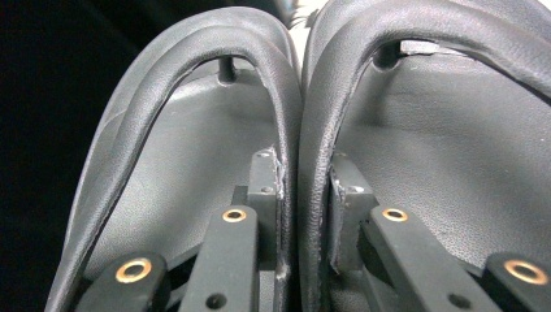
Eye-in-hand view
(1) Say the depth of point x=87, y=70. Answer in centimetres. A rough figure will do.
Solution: 107
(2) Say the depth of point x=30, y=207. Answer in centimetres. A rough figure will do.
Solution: 97
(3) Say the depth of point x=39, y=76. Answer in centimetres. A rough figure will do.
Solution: 94
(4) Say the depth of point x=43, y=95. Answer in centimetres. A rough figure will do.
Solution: 96
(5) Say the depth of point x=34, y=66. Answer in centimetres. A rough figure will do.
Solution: 92
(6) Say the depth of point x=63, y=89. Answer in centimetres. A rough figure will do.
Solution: 101
